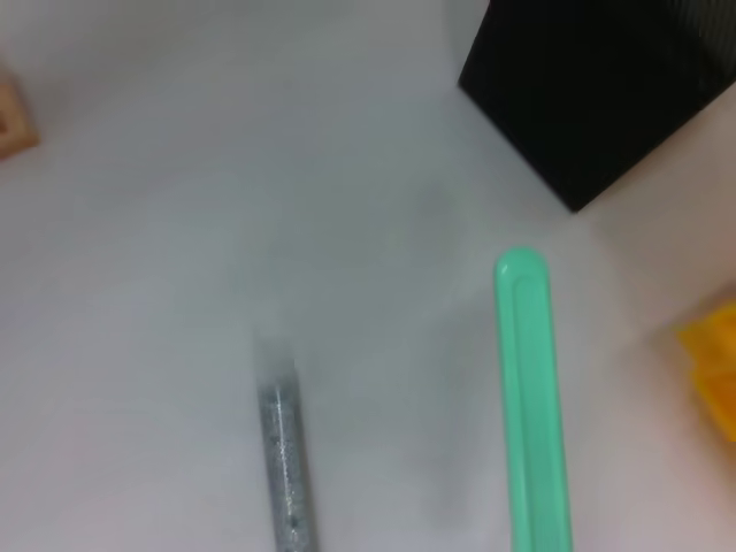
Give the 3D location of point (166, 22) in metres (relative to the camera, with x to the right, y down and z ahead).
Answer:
(-0.082, -0.100, 0.274)

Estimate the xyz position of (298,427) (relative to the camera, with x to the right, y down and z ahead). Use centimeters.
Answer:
(-2.7, 5.3, 24.8)

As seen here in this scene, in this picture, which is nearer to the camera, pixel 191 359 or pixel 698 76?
pixel 698 76

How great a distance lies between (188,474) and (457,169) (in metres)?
0.150

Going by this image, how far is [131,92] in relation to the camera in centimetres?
26.8

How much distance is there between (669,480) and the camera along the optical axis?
0.839 ft

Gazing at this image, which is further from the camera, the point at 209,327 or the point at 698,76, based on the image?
the point at 209,327

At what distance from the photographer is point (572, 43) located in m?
0.205

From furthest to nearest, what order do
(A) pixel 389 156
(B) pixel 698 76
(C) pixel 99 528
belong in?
1. (A) pixel 389 156
2. (C) pixel 99 528
3. (B) pixel 698 76

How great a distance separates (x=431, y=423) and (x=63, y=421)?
128 mm

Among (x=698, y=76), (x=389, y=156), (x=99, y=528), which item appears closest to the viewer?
(x=698, y=76)

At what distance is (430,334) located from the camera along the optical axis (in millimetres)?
259

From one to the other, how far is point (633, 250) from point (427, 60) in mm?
110

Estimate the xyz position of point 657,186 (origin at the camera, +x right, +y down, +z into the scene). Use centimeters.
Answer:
(11.1, -3.6, 27.7)

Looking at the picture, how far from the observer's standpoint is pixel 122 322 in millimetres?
250

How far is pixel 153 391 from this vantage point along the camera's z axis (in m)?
0.247

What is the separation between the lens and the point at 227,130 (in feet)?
0.878

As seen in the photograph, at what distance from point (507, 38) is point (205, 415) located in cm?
16.4

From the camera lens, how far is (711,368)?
0.225 meters

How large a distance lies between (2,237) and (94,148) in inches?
1.79

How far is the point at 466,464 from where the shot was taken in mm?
251

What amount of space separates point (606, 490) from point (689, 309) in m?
0.076

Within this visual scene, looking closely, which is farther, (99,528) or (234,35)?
(234,35)
